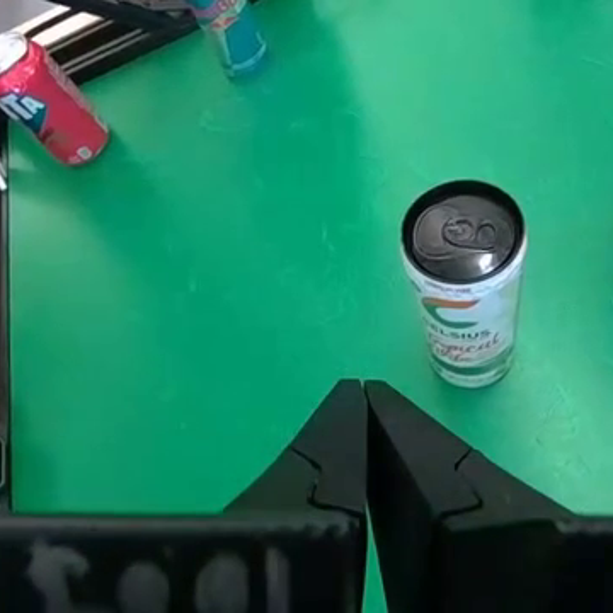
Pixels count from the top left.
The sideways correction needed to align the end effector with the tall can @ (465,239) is 6 centimetres to the right.
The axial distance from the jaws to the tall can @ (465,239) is 15 centimetres.
